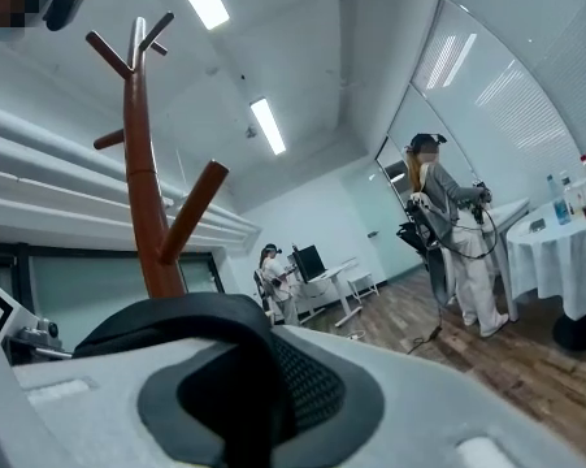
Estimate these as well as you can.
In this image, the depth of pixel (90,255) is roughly 119cm.
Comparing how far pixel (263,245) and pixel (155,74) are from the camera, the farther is pixel (263,245).
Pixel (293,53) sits 210cm from the camera.
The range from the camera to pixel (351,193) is 405cm.
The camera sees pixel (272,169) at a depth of 437cm.
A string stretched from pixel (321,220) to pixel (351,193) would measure 85cm.
